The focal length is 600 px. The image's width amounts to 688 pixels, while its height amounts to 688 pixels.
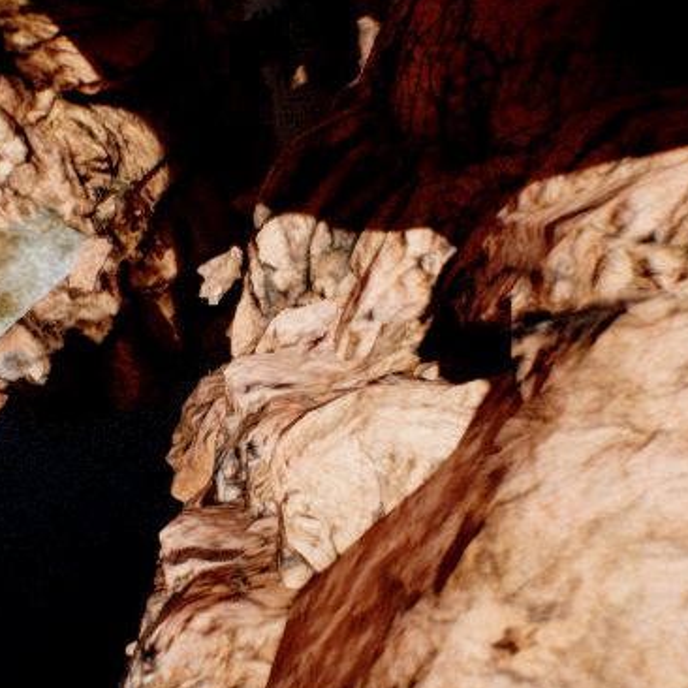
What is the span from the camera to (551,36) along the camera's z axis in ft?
40.9

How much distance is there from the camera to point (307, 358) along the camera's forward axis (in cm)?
1327

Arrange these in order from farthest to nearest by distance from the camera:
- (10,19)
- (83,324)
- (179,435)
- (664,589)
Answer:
1. (10,19)
2. (83,324)
3. (179,435)
4. (664,589)

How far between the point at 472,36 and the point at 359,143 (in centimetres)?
320

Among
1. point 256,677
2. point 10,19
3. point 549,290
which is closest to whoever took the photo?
point 256,677

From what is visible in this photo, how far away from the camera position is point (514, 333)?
698 cm

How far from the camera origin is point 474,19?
13399 mm

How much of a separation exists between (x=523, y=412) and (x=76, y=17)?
30.9 m

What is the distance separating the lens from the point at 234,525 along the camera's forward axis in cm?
962

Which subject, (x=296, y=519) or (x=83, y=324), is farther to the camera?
(x=83, y=324)

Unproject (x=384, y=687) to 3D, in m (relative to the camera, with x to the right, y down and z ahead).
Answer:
(0.31, 2.59, 4.26)

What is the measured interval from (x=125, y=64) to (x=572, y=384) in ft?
102

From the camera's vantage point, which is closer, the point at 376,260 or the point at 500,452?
the point at 500,452

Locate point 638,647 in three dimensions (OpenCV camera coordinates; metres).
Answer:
(1.92, 2.02, 4.00)

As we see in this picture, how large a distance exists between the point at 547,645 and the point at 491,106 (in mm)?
11166

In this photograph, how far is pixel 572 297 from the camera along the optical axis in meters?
6.62

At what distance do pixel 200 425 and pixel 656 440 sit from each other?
1338 centimetres

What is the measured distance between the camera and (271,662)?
20.5 feet

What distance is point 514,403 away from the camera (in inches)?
243

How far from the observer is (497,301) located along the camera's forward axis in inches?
309

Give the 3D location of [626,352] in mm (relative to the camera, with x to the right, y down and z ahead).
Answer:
(2378, 140, 5631)

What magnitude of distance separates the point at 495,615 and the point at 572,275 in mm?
3770

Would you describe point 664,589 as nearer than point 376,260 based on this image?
Yes
